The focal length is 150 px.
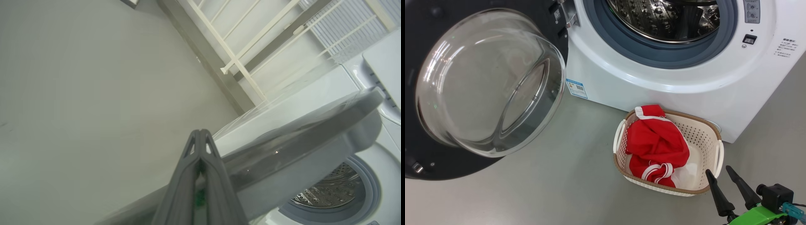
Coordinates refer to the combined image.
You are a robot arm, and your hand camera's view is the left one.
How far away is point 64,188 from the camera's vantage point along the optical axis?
1.359 ft

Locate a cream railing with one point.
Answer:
(238,62)
